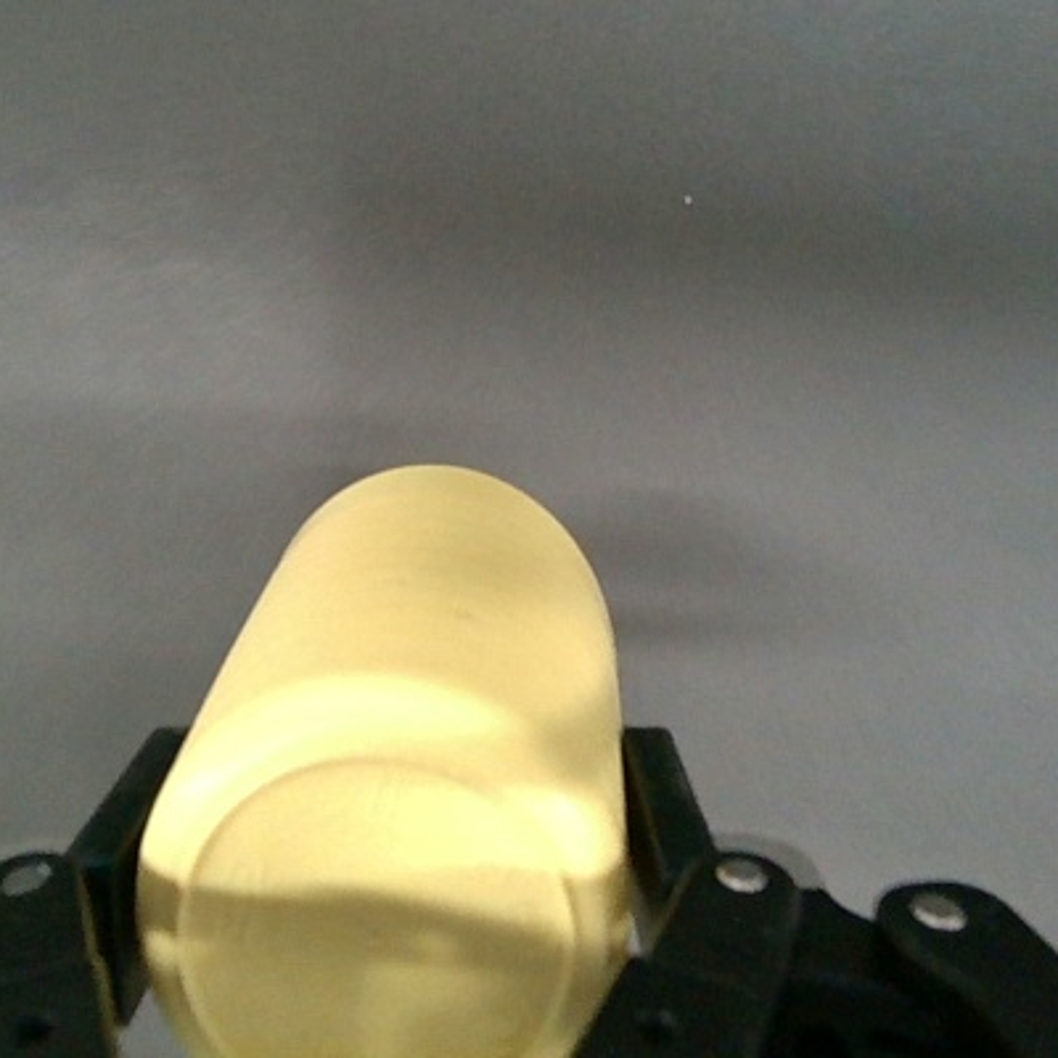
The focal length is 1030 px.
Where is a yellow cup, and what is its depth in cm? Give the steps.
Location: (382, 860)
Endpoints: (178, 763), (620, 763)
Size in pixels = 620 - 178 = 442 px
Physical size ≈ 5.1 cm
Distance = focal length * physical size / size in pixels = 1030 * 5.1 / 442 = 11.9 cm
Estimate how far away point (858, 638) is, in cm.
26.6
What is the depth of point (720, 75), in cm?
25.3
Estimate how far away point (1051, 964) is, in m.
0.097
